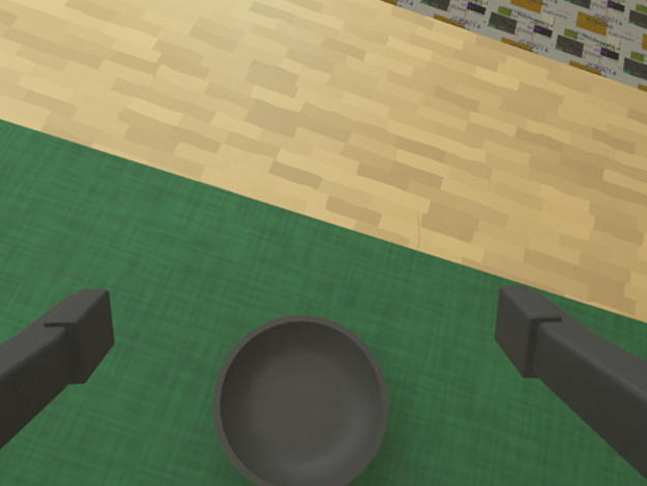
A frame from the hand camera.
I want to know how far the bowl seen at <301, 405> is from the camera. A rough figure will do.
About 25 centimetres.

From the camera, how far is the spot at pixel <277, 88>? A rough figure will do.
About 32 centimetres.

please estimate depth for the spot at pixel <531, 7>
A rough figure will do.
About 143 centimetres.

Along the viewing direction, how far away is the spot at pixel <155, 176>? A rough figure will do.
About 29 centimetres.

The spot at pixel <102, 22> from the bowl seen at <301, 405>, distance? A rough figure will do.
About 25 centimetres.

